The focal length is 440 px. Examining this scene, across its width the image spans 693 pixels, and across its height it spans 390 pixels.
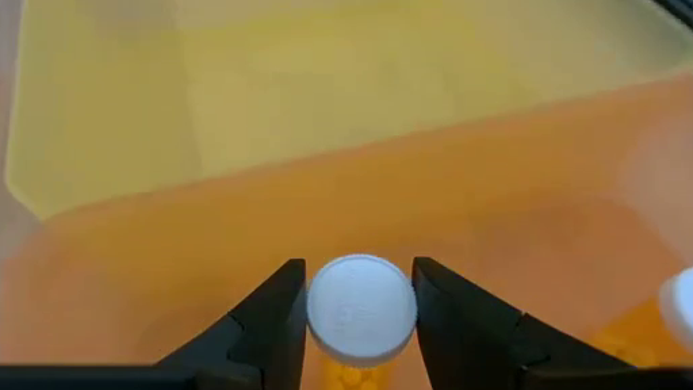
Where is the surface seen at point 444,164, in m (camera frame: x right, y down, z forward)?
(0.034, -0.011, 0.157)

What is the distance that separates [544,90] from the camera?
256 mm

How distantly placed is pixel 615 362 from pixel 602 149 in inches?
6.07

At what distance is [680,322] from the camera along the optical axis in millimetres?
120

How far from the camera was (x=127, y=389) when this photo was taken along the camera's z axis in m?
0.034

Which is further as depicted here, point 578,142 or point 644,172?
point 644,172

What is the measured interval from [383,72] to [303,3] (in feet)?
0.248

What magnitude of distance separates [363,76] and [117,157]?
14.1 centimetres

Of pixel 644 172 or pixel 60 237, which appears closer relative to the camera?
pixel 60 237

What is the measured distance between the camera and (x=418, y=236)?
194mm

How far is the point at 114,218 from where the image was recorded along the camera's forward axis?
0.118 meters

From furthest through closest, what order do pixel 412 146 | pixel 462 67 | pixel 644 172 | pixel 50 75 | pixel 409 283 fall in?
pixel 462 67 > pixel 644 172 > pixel 50 75 > pixel 412 146 > pixel 409 283

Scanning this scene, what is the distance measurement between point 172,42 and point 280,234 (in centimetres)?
16.8

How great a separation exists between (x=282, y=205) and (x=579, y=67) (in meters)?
0.183

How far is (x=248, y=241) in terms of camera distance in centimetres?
15.4

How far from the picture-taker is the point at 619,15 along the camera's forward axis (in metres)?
0.209

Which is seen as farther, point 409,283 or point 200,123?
point 200,123

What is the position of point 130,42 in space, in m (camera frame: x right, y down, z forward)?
(-0.130, -0.092, 0.254)

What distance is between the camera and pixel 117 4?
0.792 feet

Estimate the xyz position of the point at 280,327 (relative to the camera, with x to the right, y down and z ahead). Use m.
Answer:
(-0.011, 0.021, 0.070)

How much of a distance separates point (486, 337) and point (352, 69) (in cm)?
21.3

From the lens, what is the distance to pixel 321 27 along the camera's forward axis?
0.915 ft

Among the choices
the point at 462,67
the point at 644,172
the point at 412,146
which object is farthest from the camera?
the point at 462,67
